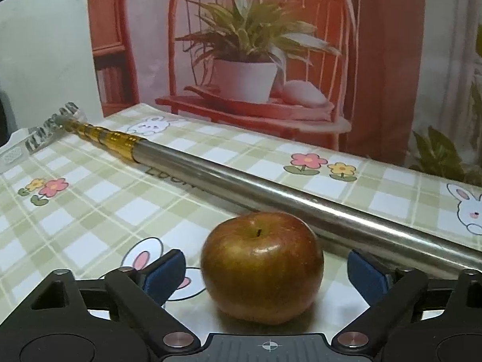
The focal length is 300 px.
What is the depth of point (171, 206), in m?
0.26
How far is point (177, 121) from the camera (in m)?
0.46
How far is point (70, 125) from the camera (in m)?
0.44
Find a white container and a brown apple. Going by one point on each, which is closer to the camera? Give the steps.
White container: at (239, 81), depth ~ 57.6 cm
Brown apple: at (261, 261), depth ~ 13.5 cm
Depths: 13.5 < 57.6
Closer to the camera: brown apple
